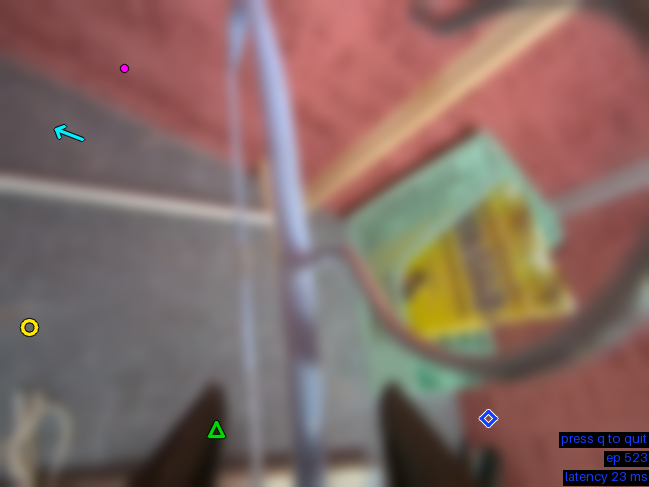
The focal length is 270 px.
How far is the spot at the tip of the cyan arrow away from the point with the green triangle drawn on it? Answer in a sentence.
The distance from the spot at the tip of the cyan arrow to the point with the green triangle drawn on it is 36.9 cm.
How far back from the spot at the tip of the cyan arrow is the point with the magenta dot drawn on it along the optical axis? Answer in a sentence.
From the camera, the point with the magenta dot drawn on it is more distant than the spot at the tip of the cyan arrow by 4.4 cm.
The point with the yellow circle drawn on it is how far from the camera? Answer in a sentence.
The distance between the lens and the point with the yellow circle drawn on it is 21.3 cm.
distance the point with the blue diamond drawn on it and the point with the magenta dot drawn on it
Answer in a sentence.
The point with the blue diamond drawn on it and the point with the magenta dot drawn on it are 88.1 cm apart.
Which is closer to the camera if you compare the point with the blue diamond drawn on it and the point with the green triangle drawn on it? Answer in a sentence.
In the depth comparison of the point with the blue diamond drawn on it and the point with the green triangle drawn on it, the closer one is the point with the green triangle drawn on it.
